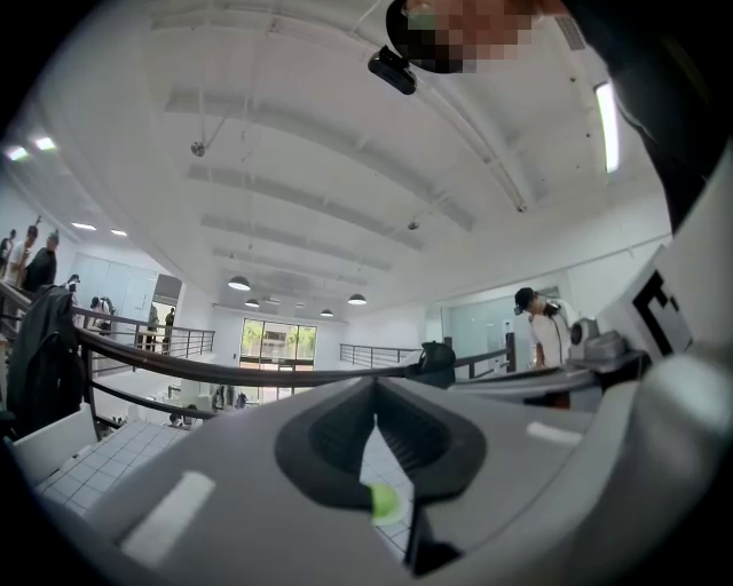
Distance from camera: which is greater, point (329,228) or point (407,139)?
point (329,228)
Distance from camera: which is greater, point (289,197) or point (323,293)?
point (323,293)
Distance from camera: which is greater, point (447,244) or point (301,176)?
point (447,244)
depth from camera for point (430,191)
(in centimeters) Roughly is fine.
about 263 cm
